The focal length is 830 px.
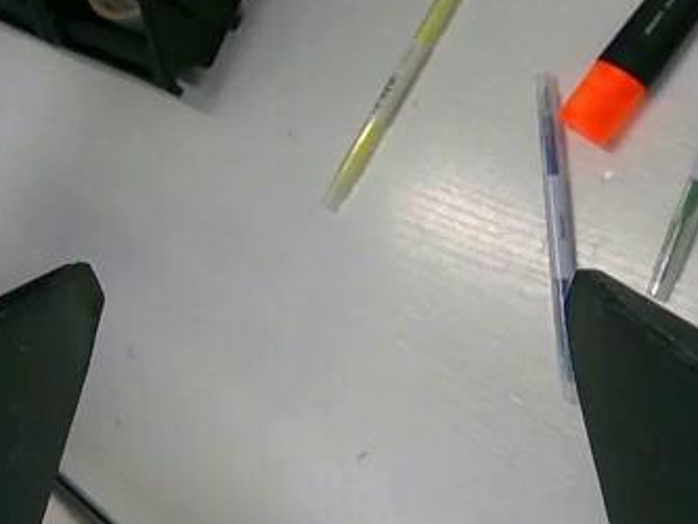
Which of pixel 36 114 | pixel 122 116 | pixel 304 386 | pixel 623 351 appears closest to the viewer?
pixel 623 351

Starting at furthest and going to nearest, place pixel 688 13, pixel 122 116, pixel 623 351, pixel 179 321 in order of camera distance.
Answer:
pixel 122 116
pixel 179 321
pixel 688 13
pixel 623 351

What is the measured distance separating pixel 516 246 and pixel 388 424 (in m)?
0.105

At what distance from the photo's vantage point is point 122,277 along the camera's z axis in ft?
1.664

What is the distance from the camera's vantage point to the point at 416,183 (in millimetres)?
418

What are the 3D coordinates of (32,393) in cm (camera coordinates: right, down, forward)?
(-4.7, 1.9, 12.4)

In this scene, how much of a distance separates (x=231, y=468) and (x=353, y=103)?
8.05 inches

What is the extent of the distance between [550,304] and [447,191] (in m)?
0.077

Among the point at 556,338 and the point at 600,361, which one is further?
the point at 556,338

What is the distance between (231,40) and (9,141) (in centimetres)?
19.8

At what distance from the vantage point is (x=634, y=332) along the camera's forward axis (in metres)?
0.114

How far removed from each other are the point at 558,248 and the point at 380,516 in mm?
151

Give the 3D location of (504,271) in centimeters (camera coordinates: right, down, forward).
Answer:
(7.3, 0.4, 38.8)

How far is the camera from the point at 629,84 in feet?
1.175

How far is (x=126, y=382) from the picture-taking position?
0.491m

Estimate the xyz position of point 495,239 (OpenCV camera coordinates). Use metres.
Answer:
(0.070, -0.011, 0.392)

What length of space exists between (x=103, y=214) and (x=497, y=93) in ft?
0.873

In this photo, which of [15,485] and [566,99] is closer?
[15,485]

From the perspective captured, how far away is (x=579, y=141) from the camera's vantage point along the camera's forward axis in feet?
1.244

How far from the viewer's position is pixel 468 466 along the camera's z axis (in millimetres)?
382

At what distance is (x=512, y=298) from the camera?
38.4 cm

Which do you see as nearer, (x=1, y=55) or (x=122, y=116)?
(x=122, y=116)

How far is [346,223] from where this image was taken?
17.11 inches
